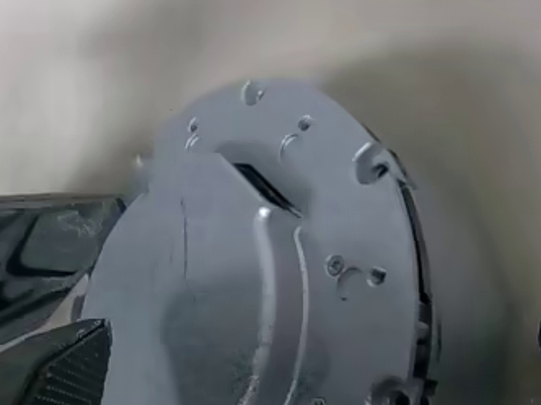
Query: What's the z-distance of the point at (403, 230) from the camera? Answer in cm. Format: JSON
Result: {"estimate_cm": 9.1}
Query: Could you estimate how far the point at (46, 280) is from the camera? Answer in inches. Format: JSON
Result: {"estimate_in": 5.2}
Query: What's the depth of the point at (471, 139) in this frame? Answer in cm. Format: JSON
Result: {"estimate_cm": 12.2}
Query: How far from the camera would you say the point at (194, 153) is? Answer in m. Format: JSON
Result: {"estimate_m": 0.117}
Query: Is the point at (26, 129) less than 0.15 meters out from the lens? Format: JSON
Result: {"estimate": false}
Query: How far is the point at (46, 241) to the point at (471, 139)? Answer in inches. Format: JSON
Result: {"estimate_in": 3.3}
